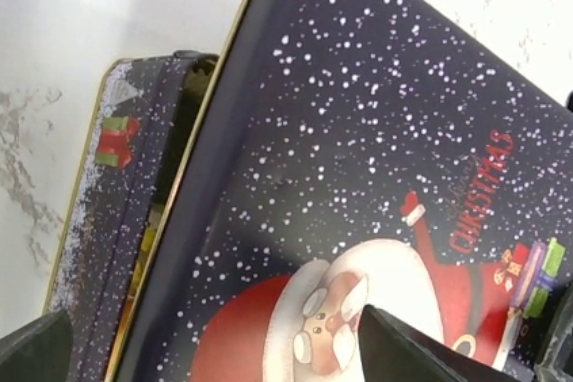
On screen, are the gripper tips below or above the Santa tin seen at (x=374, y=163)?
Below.
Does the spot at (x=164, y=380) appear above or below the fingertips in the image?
Below.
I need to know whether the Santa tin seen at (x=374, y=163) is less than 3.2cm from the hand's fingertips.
No.
